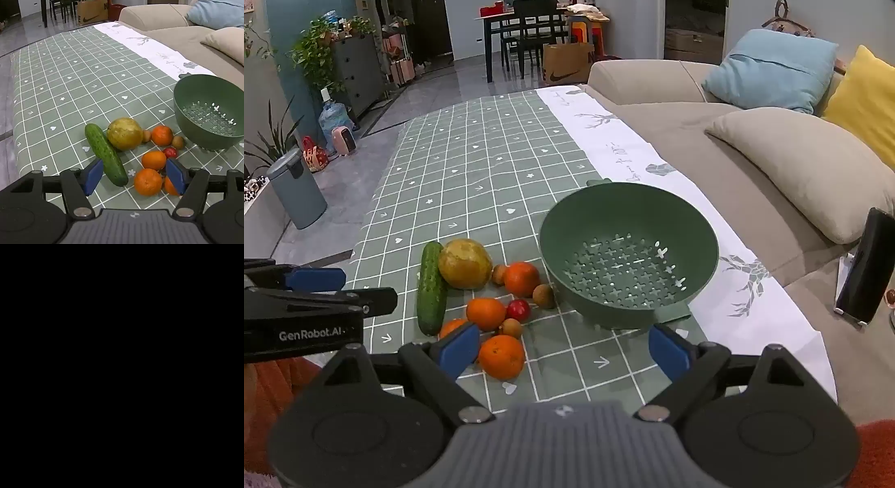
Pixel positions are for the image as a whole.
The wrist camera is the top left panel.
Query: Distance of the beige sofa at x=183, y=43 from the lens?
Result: 72 cm
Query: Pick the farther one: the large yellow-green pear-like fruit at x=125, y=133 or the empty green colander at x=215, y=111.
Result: the empty green colander
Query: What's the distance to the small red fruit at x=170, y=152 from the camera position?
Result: 31 cm
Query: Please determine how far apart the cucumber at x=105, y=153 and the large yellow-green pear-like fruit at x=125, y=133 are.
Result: 5 cm
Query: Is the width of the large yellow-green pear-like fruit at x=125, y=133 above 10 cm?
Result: nope
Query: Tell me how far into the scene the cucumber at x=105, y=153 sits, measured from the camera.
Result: 30 cm
